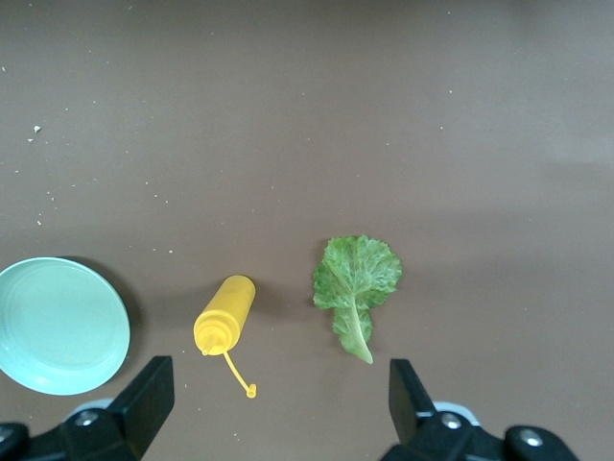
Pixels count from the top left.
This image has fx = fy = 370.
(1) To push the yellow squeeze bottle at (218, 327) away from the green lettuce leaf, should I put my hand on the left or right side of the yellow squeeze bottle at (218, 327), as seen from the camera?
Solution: right
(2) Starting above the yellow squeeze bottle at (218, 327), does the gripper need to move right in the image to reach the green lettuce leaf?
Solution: yes
